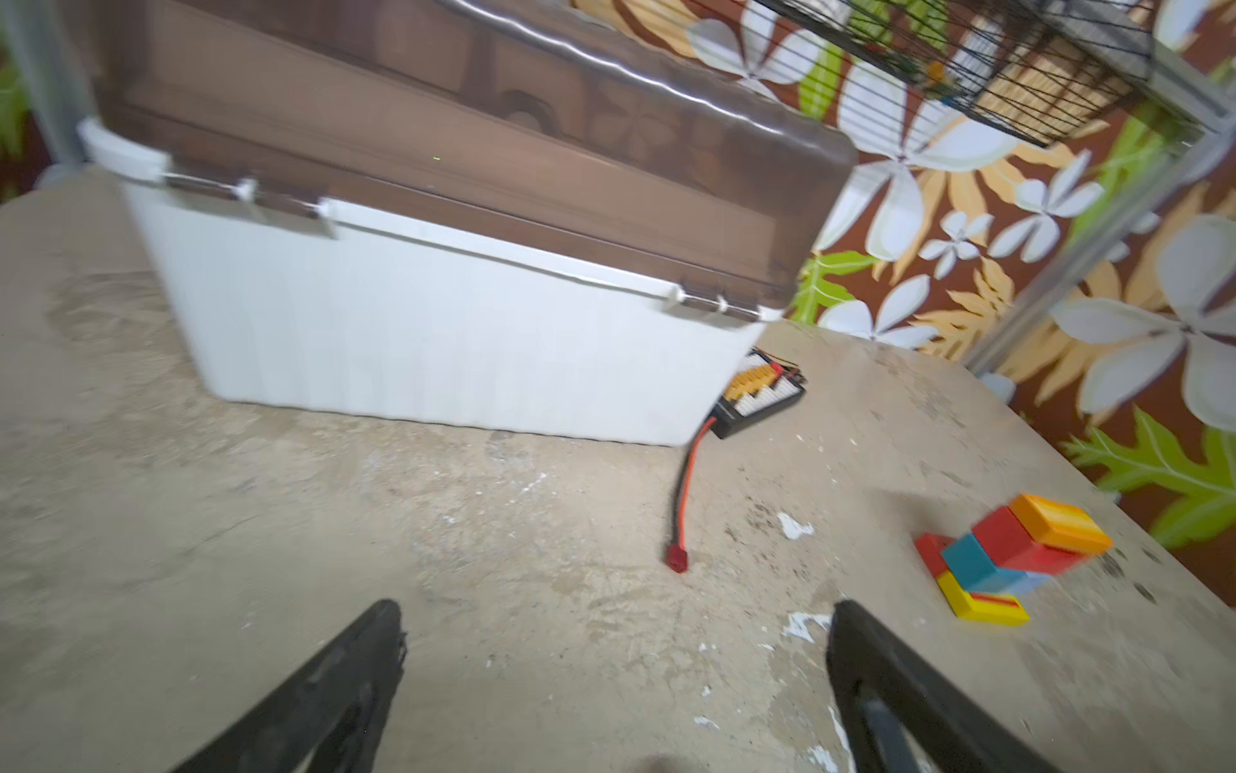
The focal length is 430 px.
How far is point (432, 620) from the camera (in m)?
0.20
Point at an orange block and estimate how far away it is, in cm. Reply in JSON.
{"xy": [1058, 524], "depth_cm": 28.1}
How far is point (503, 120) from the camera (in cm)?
17.9
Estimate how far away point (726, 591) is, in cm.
26.9
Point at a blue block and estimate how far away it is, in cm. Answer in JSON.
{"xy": [976, 572], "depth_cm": 31.2}
